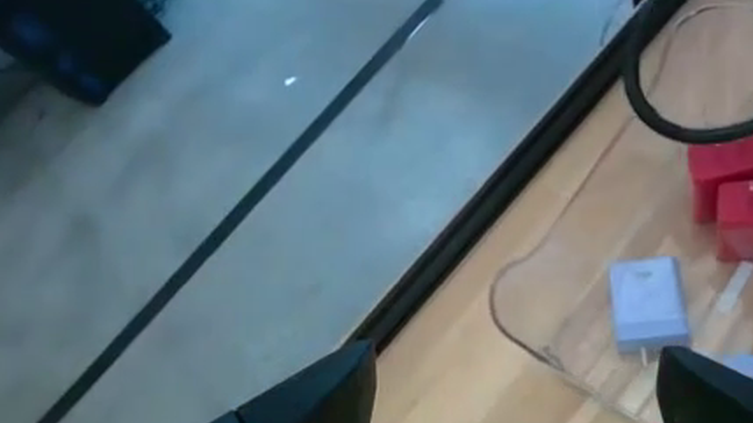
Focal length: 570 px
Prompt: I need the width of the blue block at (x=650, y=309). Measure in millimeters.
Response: Maybe 44 mm.

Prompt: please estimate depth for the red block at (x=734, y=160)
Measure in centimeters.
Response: Roughly 35.3 cm from the viewpoint.

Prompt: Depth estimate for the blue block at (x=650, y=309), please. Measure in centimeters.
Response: Its depth is about 36.0 cm.

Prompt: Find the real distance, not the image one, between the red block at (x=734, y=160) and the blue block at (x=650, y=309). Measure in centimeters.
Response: It comes to 10.7 cm.

